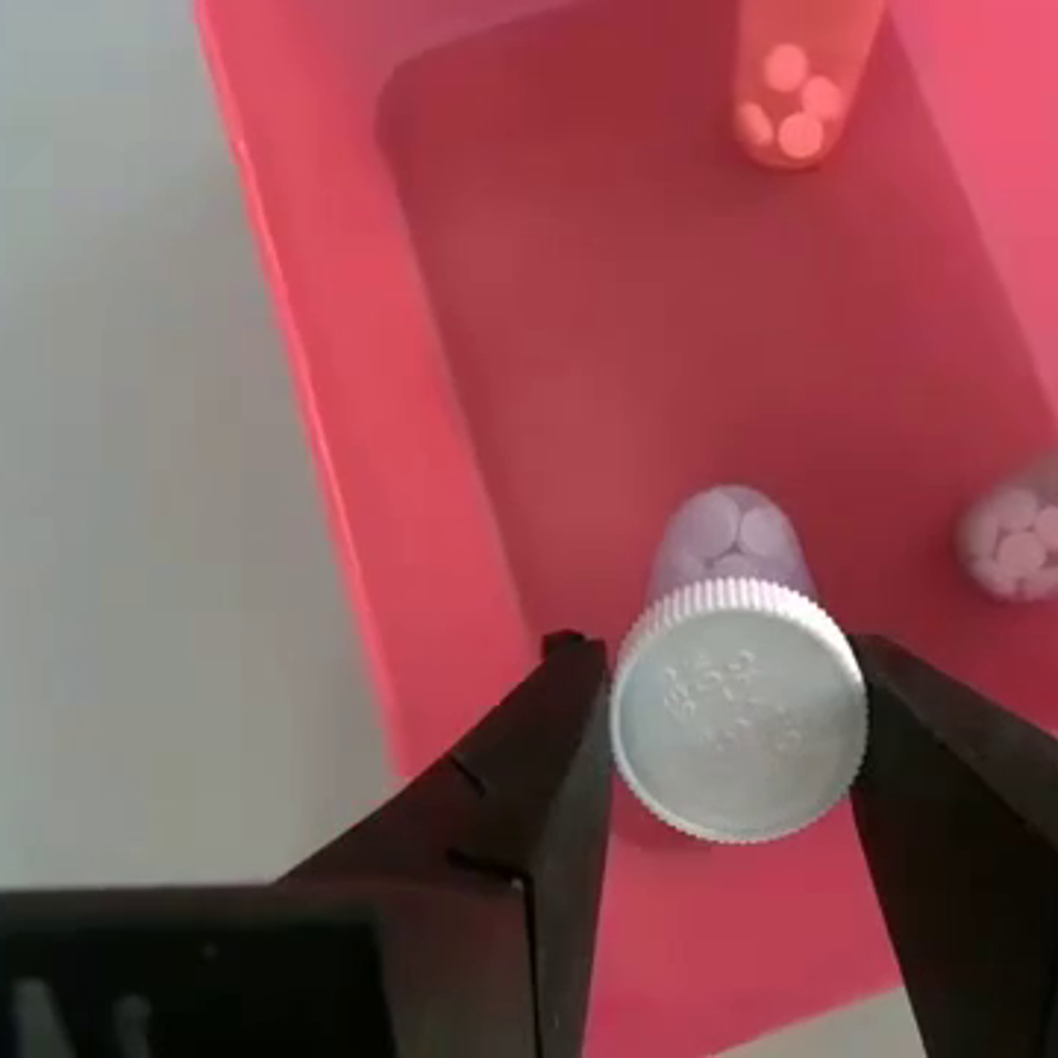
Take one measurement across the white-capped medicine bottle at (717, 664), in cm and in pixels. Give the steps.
Real size ≈ 2.3 cm
Edge pixels: (615, 664), (856, 664)
Size in pixels = 856 - 615 = 241 px
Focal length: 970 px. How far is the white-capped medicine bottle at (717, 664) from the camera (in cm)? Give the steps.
Distance = focal length · real size / size in pixels = 970 · 2.3 / 241 = 9.3 cm
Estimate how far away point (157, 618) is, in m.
0.18
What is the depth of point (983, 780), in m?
0.07
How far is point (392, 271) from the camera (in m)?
0.17
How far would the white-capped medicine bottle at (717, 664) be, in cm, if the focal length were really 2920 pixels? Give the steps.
Distance = focal length · real size / size in pixels = 2920 · 2.3 / 241 = 27.9 cm
